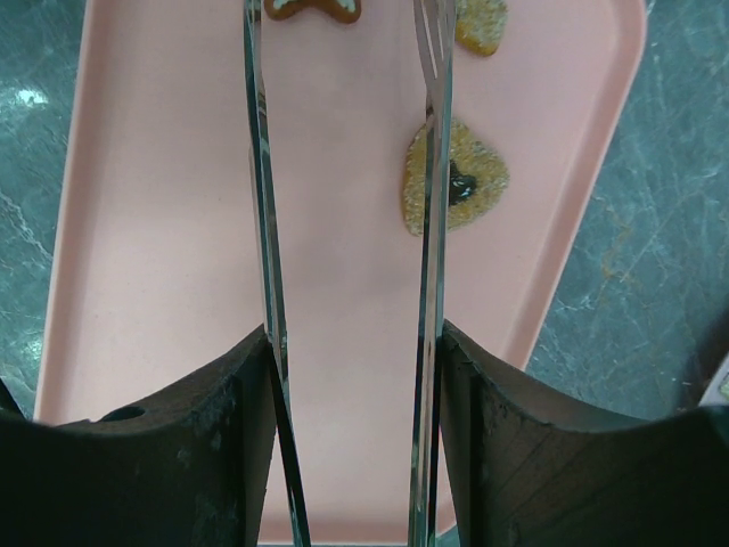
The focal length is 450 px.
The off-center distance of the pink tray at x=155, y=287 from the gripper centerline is 85 millimetres to the left.
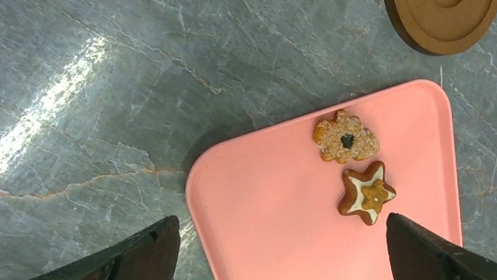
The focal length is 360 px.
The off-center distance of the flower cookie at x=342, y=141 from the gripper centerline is 44 millimetres to the right.
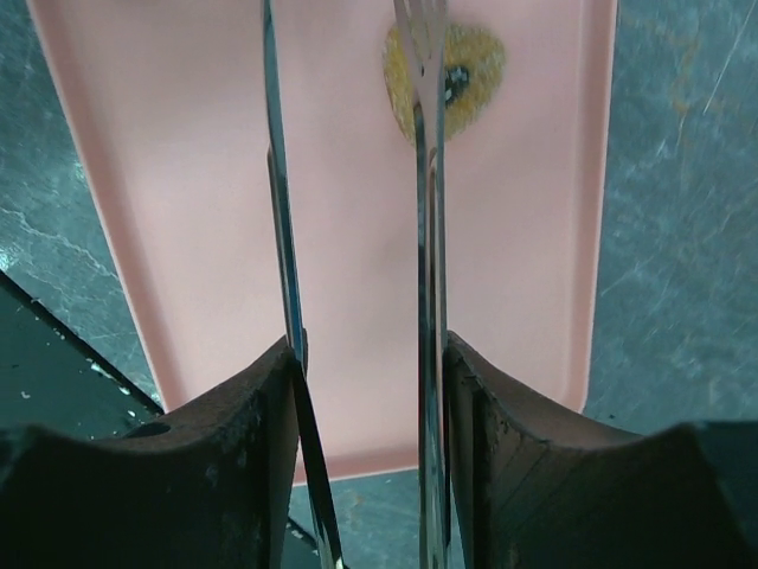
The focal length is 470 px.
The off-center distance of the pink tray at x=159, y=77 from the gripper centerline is 85 millimetres to the left.
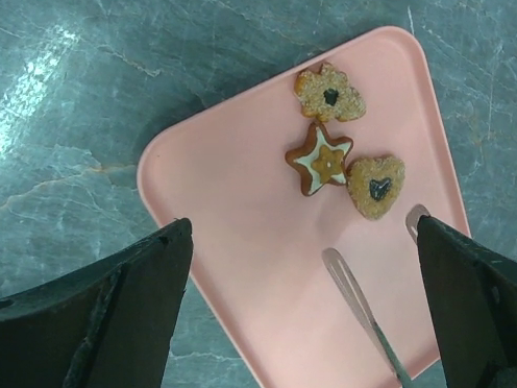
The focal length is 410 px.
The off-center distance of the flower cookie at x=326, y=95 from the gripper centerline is 15 millimetres to the right.
